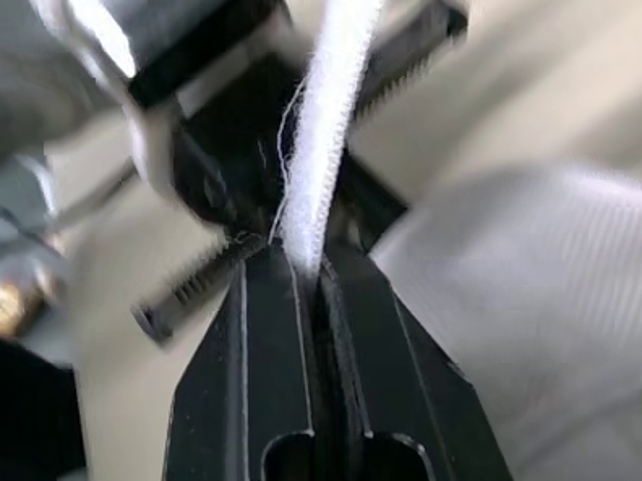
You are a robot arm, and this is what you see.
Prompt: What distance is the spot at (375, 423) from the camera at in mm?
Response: I'd say 61 mm.

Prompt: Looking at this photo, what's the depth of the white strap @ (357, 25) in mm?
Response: 86 mm, roughly.

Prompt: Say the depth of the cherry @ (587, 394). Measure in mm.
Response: The camera can't see the cherry from here.

